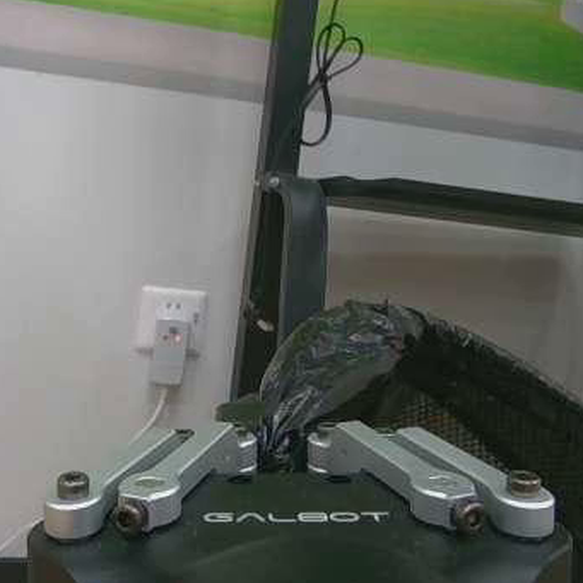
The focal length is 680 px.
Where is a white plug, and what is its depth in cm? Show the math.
Pixel: (171, 332)
Opposite edges: (165, 385), (173, 321)
Apparent size = √((173 − 165)² + (385 − 321)²) = 64 px
True size ≈ 8.4 cm
Distance from the camera = focal length × true size / apparent size = 680 × 8.4 / 64 = 89.2 cm
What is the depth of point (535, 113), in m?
0.978
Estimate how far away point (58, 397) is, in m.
0.881
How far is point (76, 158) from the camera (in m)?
0.860
